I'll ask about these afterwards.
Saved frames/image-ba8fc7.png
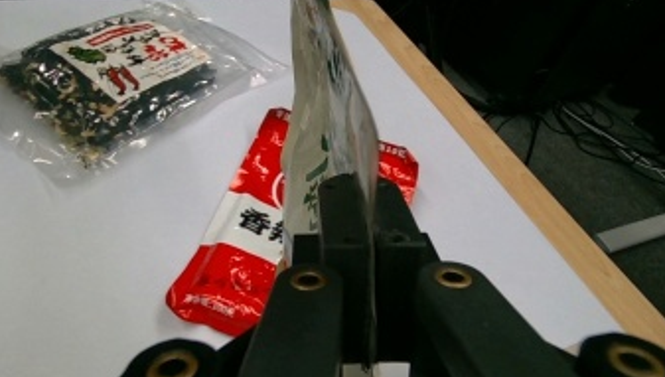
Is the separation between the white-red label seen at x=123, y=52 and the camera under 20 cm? no
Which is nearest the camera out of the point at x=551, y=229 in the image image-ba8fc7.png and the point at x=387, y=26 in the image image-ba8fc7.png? the point at x=551, y=229 in the image image-ba8fc7.png
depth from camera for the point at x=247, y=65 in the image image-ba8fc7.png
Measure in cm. approximately 47.6 cm
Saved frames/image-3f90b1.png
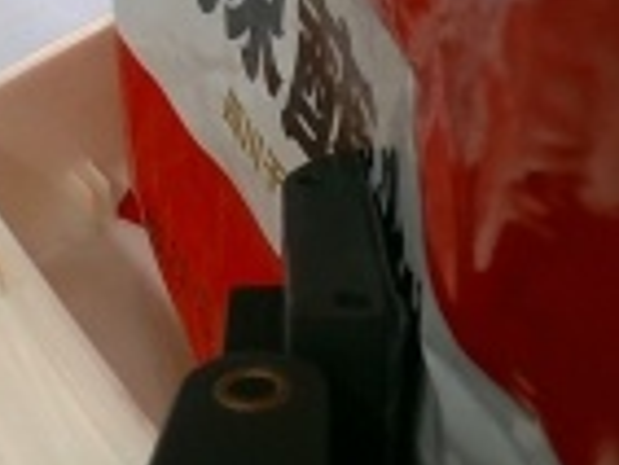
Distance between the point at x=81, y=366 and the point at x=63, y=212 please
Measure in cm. approximately 3.3 cm
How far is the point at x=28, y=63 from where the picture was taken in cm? approximately 17.4 cm
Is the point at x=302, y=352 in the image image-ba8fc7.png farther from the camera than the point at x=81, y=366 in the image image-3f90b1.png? no
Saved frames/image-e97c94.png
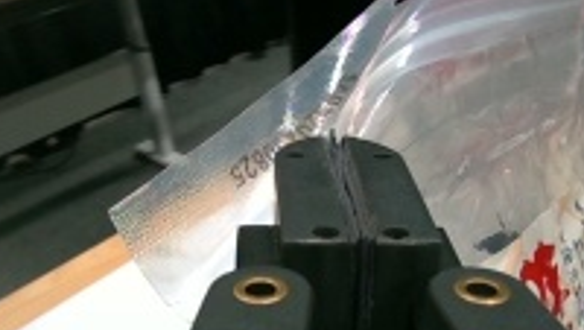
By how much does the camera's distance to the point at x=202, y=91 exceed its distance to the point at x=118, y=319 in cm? approximately 217.6 cm
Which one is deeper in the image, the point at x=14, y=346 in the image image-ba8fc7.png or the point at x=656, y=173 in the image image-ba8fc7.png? the point at x=656, y=173 in the image image-ba8fc7.png
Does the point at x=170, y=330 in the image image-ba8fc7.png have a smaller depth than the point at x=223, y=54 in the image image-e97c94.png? yes
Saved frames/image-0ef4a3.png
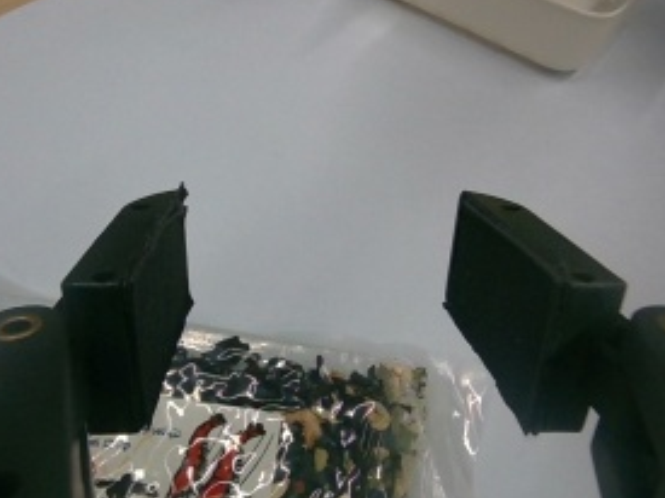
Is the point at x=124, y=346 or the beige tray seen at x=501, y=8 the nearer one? the point at x=124, y=346
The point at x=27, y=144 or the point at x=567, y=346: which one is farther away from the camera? the point at x=27, y=144
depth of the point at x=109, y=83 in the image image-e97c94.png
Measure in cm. approximately 193.0 cm
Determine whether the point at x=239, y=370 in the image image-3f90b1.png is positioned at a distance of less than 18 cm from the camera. yes
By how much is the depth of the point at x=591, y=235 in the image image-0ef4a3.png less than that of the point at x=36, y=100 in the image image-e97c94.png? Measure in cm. 148.1 cm
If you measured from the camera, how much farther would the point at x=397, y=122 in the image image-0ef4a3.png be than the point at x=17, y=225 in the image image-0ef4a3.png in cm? approximately 8.5 cm
